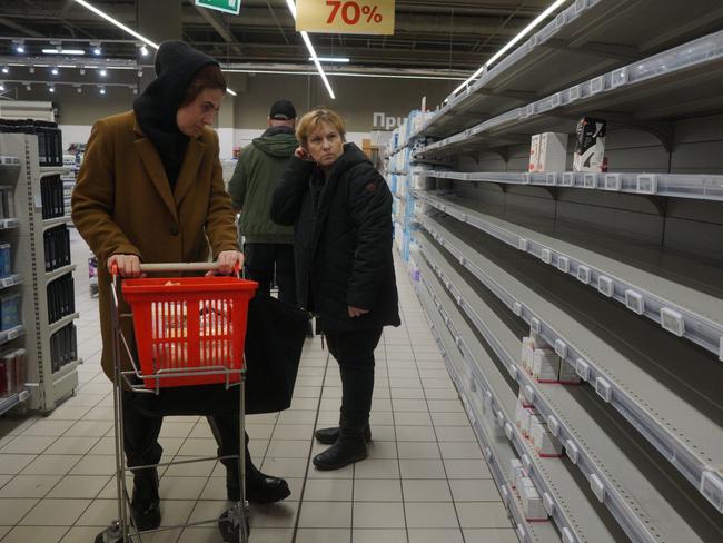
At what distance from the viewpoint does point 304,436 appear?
3.34m

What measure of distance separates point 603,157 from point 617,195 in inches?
33.0

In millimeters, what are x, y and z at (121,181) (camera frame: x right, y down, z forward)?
(-860, -321, 2107)

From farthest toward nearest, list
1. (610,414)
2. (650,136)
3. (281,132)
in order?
1. (281,132)
2. (650,136)
3. (610,414)

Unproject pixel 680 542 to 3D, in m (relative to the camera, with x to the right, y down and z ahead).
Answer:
(0.76, 0.65, 1.40)

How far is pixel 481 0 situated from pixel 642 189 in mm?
11381

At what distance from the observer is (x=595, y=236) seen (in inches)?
109

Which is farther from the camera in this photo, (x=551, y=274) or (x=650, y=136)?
(x=551, y=274)

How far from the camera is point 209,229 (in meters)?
2.30

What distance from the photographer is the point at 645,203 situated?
107 inches

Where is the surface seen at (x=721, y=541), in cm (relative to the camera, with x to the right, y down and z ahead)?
(88, 66, 143)

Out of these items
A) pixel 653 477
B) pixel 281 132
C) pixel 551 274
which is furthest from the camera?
pixel 281 132

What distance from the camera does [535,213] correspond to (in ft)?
13.5

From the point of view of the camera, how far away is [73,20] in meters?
14.3

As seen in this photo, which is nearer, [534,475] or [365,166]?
[534,475]

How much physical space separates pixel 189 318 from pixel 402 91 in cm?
1958

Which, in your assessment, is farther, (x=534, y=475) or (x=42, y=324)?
(x=42, y=324)

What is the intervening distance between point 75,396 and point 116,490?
1.36 m

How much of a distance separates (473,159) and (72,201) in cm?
517

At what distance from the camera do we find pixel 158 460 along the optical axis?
2461 mm

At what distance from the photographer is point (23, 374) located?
346cm

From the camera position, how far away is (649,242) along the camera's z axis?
261 cm

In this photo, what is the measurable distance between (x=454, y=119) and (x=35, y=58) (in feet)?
44.0
